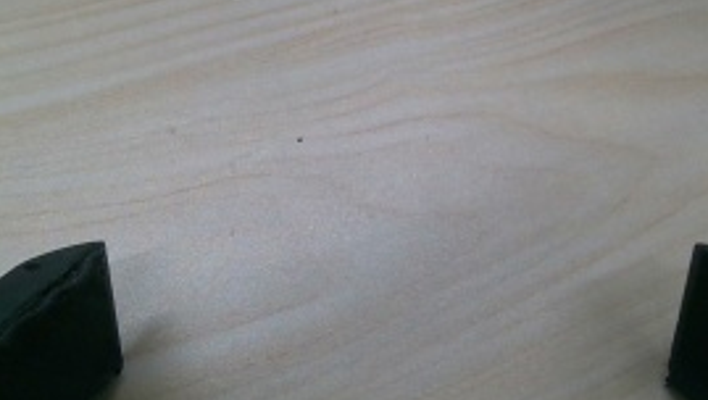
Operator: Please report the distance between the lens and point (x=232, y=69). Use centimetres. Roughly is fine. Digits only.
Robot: 13
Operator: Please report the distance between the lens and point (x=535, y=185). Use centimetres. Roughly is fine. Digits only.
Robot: 11
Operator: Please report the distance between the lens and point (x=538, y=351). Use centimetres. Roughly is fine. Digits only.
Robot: 10
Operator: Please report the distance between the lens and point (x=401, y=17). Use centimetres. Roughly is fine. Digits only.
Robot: 14
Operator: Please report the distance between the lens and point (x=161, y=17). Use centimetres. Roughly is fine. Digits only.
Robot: 13
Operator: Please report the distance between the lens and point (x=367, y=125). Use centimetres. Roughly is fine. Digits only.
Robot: 12
